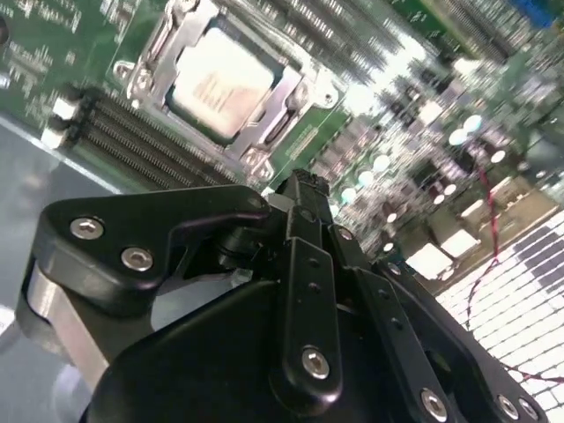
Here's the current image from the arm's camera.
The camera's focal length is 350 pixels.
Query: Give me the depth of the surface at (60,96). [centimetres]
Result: Its depth is about 17.5cm.
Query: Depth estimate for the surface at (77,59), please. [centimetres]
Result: It's 18.1cm away.
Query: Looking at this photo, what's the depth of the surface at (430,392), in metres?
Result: Roughly 0.067m from the viewpoint.
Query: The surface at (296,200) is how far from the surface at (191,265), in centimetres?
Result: approx 4.9cm
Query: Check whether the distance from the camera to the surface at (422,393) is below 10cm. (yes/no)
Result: Yes
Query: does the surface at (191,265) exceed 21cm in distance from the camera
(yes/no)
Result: No
